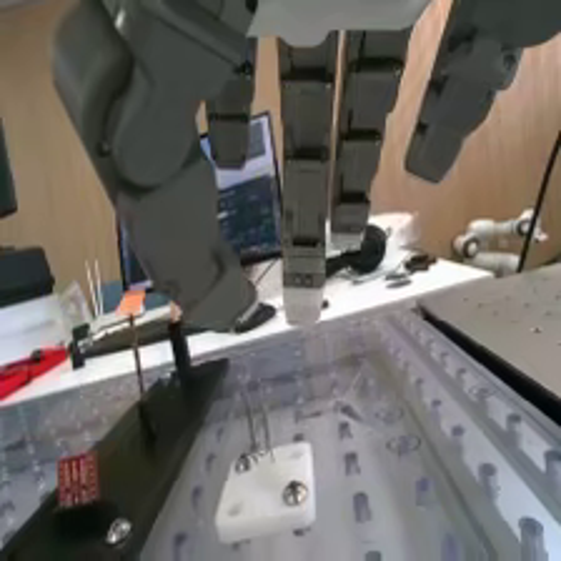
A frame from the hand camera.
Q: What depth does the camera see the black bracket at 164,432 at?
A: 21.2 centimeters.
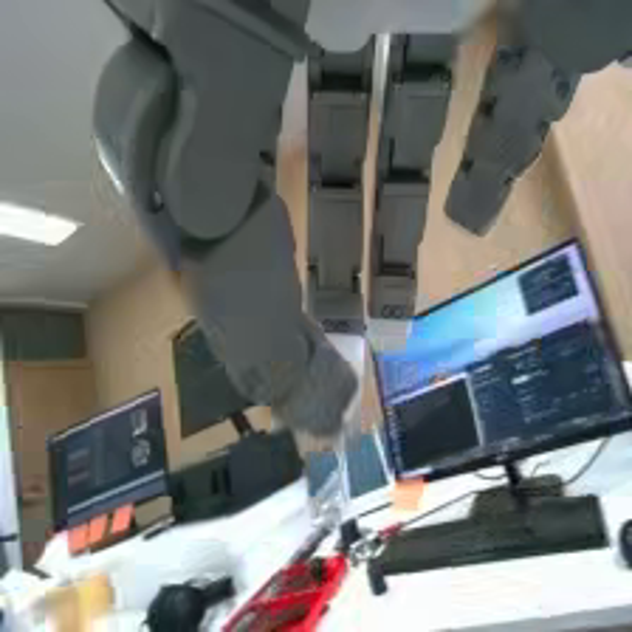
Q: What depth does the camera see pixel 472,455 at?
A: 91.2 centimeters.
